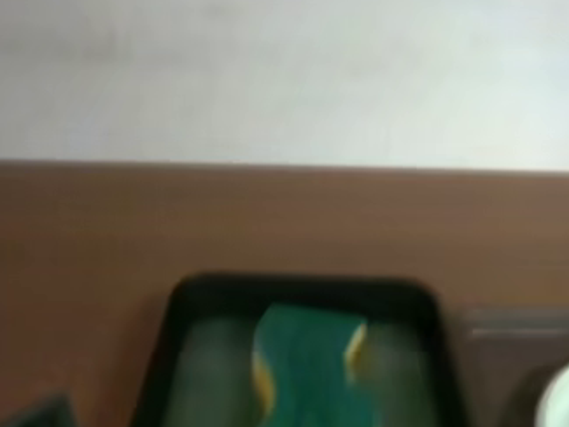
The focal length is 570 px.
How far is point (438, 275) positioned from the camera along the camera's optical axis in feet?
1.597

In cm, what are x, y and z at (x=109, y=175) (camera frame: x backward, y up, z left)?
(-63.2, 4.0, 18.2)

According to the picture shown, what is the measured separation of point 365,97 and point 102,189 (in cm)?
29.2

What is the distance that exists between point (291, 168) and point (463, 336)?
31.3 centimetres

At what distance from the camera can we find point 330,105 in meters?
0.631

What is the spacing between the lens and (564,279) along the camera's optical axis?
48.3 centimetres

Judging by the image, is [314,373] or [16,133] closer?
[314,373]

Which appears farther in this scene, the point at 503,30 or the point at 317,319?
the point at 503,30

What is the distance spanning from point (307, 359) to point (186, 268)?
17.1 cm

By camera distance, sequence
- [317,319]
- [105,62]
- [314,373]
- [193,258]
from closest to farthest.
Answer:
[314,373], [317,319], [193,258], [105,62]

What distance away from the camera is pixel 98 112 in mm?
634

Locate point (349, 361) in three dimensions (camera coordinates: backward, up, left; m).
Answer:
(-0.357, -0.094, -0.042)

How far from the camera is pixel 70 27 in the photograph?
1.939ft

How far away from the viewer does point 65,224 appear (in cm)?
54.8

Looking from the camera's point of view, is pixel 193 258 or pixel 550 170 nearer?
pixel 193 258

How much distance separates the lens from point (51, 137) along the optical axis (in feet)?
2.130

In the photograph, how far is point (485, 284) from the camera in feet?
1.565

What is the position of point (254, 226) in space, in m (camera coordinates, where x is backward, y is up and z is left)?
(-0.551, -0.013, 0.026)

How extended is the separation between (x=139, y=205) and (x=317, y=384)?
1.021 feet

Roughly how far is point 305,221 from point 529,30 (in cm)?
32.1

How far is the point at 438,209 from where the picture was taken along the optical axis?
58.9cm

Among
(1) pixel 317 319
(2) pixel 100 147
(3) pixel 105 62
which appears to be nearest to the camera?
(1) pixel 317 319

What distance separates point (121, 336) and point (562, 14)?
1.762ft
